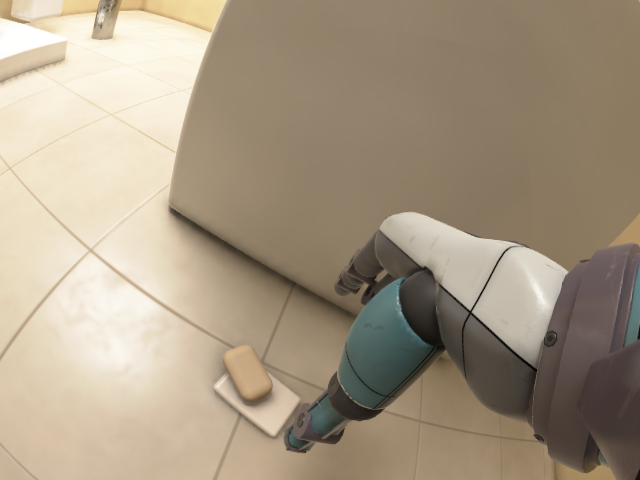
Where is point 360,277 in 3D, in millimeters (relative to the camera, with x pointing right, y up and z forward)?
(31, -29, 205)

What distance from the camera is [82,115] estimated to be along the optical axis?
0.434m

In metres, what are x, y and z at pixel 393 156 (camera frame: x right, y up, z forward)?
(0.082, 0.093, 0.287)

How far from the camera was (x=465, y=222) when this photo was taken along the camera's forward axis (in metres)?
0.312

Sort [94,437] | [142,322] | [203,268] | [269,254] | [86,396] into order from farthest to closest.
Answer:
[269,254] > [203,268] > [142,322] > [86,396] > [94,437]

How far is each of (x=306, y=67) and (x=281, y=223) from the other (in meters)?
0.211

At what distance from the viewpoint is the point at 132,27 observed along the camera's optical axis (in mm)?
1005

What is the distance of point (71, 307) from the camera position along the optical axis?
0.238 meters

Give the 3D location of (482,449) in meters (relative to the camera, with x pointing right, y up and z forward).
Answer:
(0.347, -0.447, 0.384)

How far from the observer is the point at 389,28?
0.670 ft

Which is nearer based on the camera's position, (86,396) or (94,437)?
(94,437)

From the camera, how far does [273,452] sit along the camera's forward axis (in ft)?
0.857

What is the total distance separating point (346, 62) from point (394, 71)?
0.163 feet

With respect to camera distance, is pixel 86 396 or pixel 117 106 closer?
pixel 86 396

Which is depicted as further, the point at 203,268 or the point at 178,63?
the point at 178,63

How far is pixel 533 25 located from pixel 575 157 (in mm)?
163

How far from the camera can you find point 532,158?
239 millimetres

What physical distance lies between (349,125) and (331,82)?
52 mm

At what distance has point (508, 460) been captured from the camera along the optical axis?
0.383m

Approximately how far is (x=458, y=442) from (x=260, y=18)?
73.3 cm

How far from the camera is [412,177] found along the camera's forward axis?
11.68 inches

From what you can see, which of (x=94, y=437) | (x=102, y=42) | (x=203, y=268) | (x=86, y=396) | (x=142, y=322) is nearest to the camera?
(x=94, y=437)

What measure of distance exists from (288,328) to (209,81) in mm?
361
